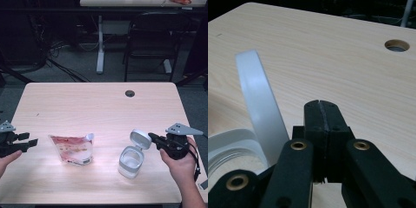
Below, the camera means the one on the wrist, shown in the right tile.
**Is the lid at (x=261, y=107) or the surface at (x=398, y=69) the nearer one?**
the lid at (x=261, y=107)

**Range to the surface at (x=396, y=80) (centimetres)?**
33.5 centimetres

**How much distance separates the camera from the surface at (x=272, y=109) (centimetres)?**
11.6 centimetres

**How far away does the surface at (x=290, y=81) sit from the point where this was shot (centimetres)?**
35.6 centimetres

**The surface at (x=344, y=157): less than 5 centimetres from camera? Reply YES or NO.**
NO

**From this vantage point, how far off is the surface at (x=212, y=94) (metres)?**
0.349 metres

